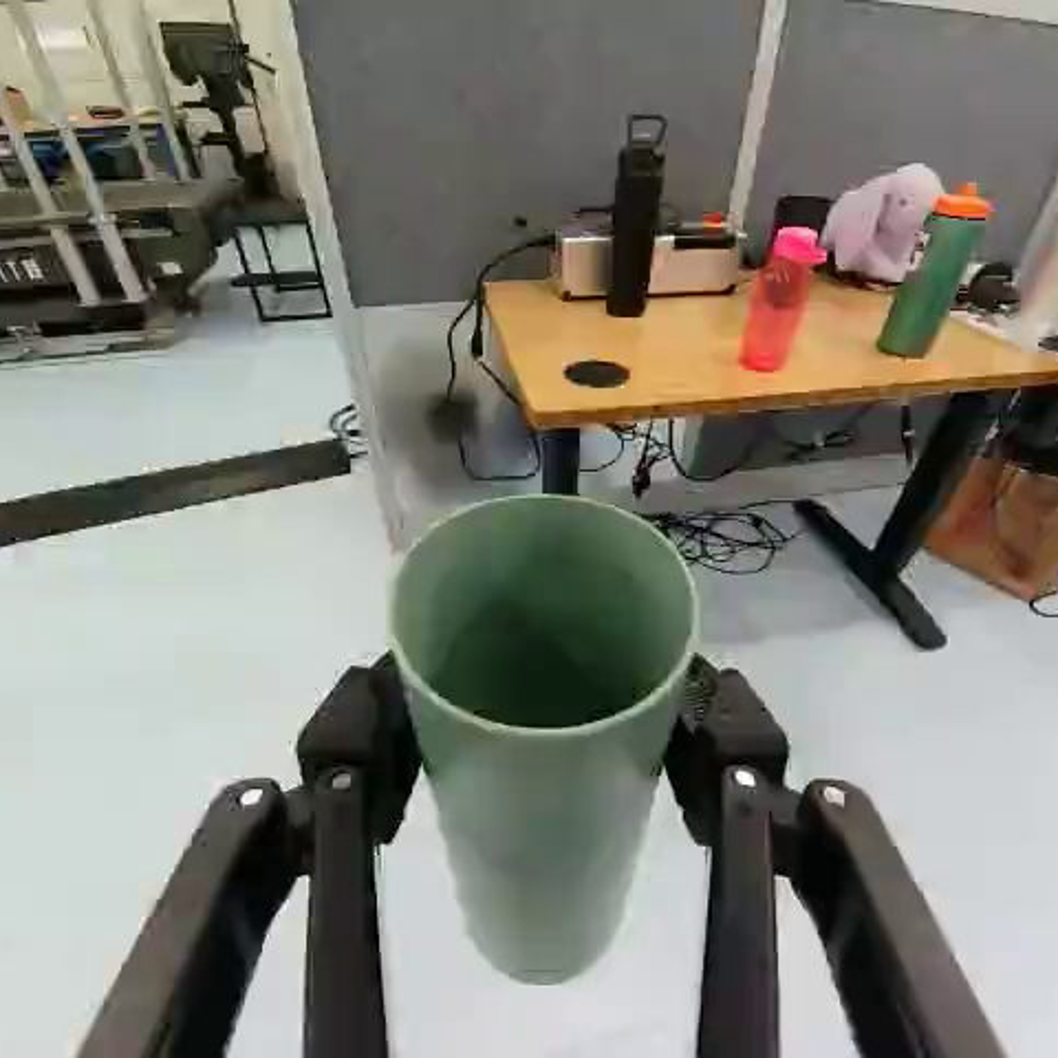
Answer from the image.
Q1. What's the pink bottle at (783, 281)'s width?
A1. 6.9 cm

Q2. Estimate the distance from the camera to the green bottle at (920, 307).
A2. 74.6 cm

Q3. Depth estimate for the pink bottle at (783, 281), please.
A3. 67.0 cm

